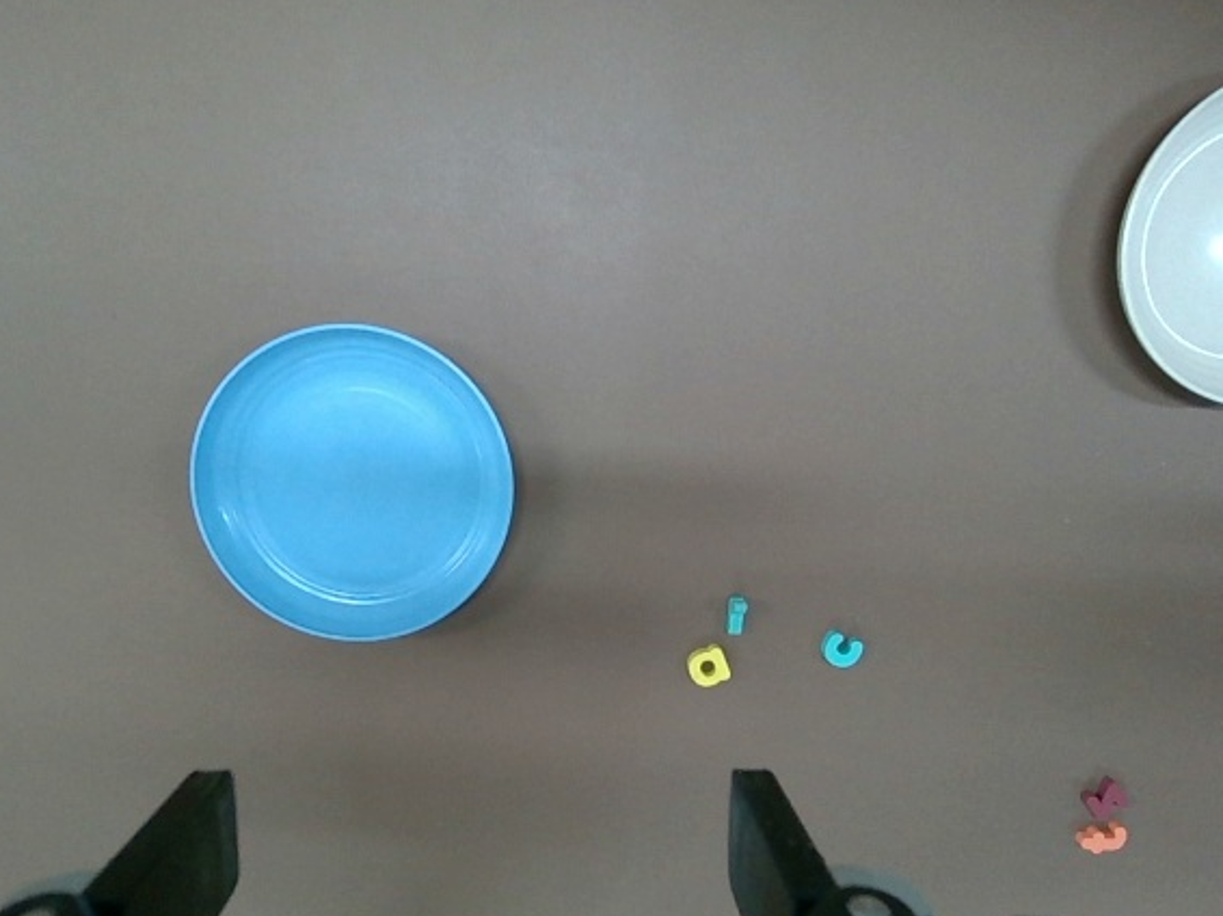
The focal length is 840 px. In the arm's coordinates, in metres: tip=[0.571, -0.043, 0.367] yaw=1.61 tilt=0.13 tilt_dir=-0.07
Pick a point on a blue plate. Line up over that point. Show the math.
Blue plate: at (351, 461)
Going straight down, the gripper lands at: (529, 442)
Offset right in the image ≈ -0.113 m
Offset up in the image ≈ -0.009 m
Image right, in the arm's axes = (cos(yaw), sin(yaw)) = (cos(1.61), sin(1.61)) = (-0.039, 0.999)
Image up, in the arm's axes = (-sin(yaw), cos(yaw)) = (-0.999, -0.039)
Move = offset right × image right + offset up × image up = -0.113 × (-0.039, 0.999) + (-0.009) × (-0.999, -0.039) = (0.013, -0.113) m
Goal = tip + move = (0.571, -0.043) + (0.013, -0.113) = (0.584, -0.156) m
Length of the move = √(0.013² + (-0.113)²) = 0.114 m
Lined up before moving (within 0.02 m)? 0.114 ≥ 0.02, so no
